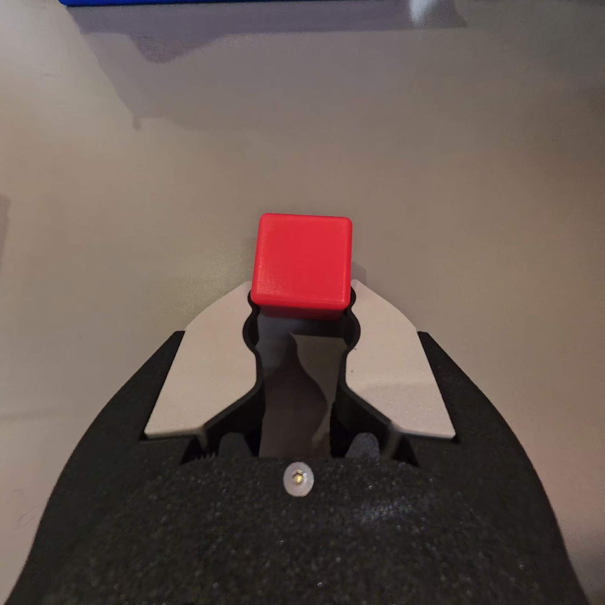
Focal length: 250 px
Is the surface at (408, 52) less than 4.9 inches out from the lens? Answer: no
For the surface at (397, 59) and the surface at (474, 230), which is farther from the camera? Answer: I think the surface at (397, 59).
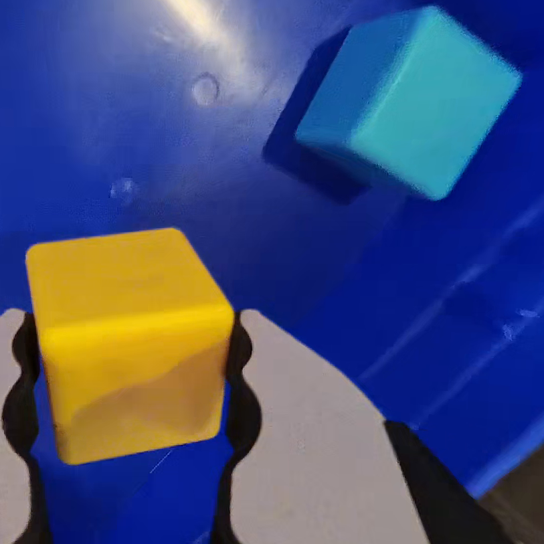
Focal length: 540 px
Is the surface at (219, 536) less than 4 inches out from the lens? Answer: yes
